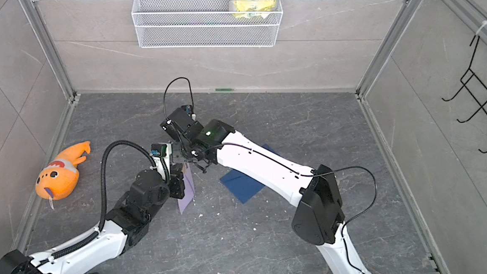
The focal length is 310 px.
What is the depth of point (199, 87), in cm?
126.6
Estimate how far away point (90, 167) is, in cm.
101.8
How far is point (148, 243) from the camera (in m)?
0.860
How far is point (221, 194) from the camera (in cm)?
95.0
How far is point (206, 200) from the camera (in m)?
0.940
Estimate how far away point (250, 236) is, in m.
0.870
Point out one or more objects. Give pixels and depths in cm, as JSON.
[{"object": "orange fish plush toy", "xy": [57, 180], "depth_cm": 88.3}]
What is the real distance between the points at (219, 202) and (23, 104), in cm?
68.6
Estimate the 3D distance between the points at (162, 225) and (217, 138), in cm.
41.0
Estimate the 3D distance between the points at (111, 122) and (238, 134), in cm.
66.1
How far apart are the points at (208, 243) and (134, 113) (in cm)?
55.3
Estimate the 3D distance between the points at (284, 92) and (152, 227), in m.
0.733
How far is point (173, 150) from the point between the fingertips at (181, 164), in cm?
9.0
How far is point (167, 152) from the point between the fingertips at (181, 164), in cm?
12.1
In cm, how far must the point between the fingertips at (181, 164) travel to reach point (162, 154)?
13.5
